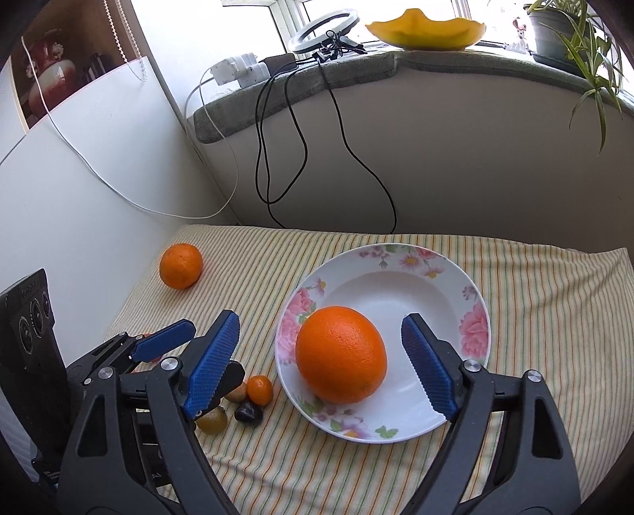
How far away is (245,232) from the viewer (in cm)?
37.4

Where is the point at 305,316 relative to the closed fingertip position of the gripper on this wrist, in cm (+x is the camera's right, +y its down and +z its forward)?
(-1.4, 2.4, 9.0)

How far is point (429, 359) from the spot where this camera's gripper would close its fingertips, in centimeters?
6.5

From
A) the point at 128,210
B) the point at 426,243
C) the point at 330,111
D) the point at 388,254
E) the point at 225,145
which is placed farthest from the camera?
the point at 225,145

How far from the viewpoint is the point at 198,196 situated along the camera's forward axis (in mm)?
526

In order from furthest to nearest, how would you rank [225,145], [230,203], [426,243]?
[230,203]
[225,145]
[426,243]

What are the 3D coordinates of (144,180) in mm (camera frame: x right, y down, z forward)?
(-356, -145, 389)

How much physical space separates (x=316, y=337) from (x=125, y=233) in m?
0.439

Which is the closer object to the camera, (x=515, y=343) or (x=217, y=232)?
(x=515, y=343)

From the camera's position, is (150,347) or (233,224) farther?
(233,224)

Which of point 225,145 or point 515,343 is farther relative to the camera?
point 225,145

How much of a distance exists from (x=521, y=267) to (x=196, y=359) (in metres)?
0.286

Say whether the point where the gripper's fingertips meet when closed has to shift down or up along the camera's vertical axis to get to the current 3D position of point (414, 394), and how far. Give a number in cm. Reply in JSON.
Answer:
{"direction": "down", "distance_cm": 7.3}

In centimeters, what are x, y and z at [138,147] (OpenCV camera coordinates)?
(-36.5, -21.0, 36.1)

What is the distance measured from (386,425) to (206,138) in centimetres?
54.9

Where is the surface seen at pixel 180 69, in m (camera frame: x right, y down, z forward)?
(-0.321, -0.425, 0.378)

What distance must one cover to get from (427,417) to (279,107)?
0.433m

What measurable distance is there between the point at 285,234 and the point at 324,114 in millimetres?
195

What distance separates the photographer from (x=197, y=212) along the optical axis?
1.726ft

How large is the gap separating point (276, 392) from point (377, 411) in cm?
9.7

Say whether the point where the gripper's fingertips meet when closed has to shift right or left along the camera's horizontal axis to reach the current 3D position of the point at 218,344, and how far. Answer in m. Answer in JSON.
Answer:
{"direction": "left", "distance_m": 0.041}

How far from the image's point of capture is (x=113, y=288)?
0.341 meters

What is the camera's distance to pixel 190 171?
492mm

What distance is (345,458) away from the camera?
0.139 meters

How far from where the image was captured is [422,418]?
128mm

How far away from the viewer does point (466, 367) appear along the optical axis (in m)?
0.066

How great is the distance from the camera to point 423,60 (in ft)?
0.718
